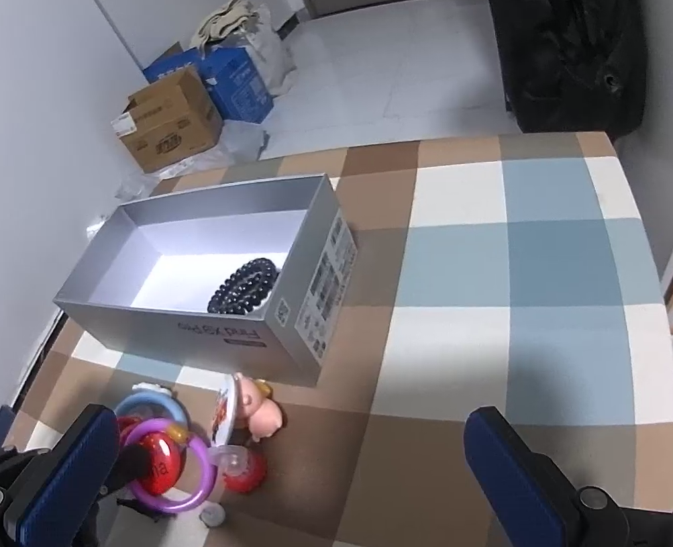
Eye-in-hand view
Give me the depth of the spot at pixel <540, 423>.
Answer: 15.7 centimeters
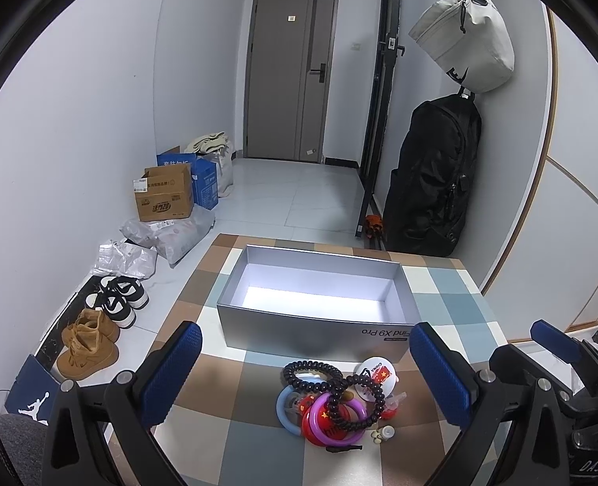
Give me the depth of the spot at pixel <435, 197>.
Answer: 47.6 centimeters
